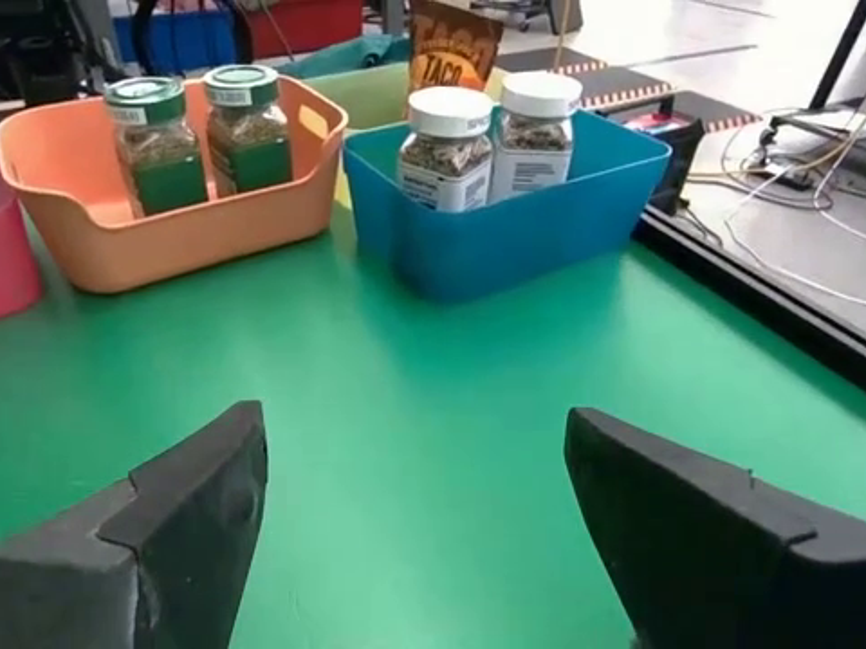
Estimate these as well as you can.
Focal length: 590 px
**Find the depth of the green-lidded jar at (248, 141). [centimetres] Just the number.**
34.9

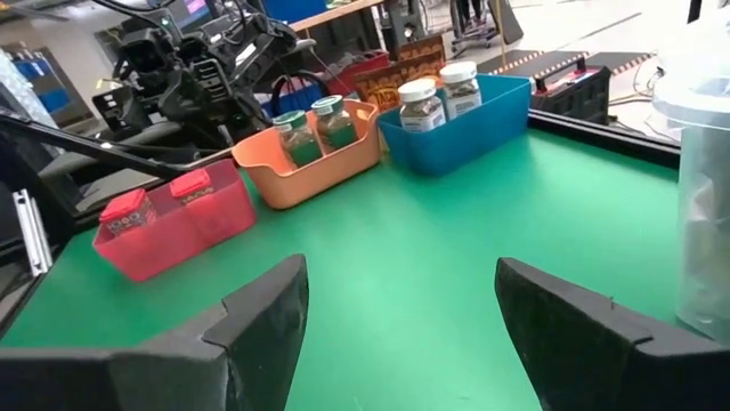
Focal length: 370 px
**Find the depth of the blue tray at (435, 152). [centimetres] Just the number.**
44.6

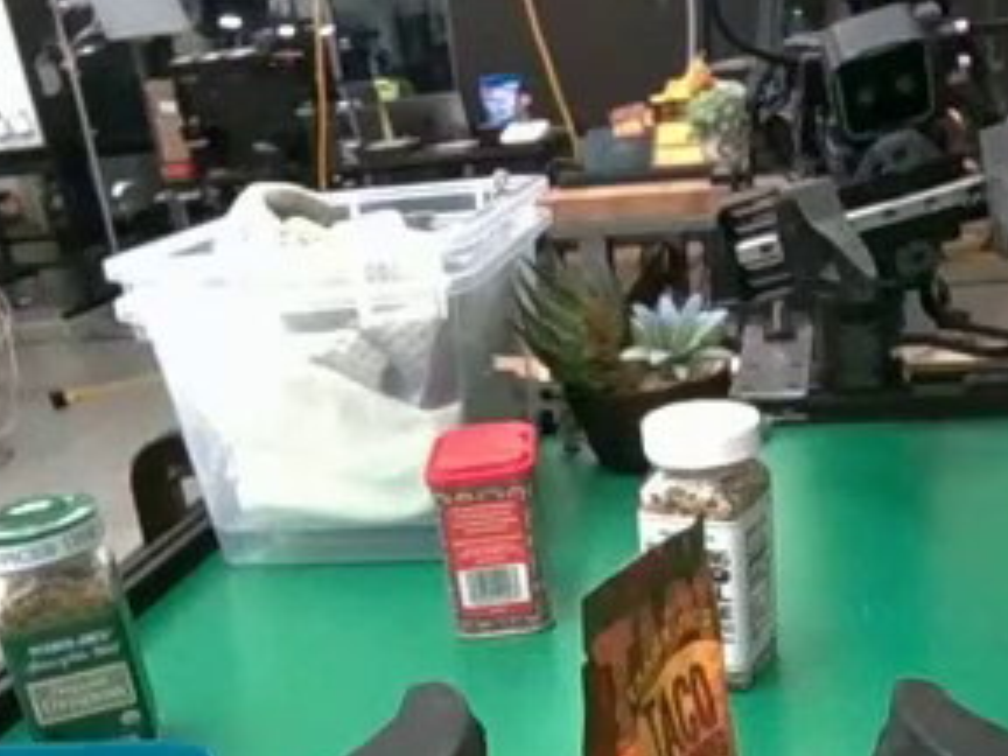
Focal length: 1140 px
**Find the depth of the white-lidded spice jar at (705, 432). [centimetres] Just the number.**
42.3

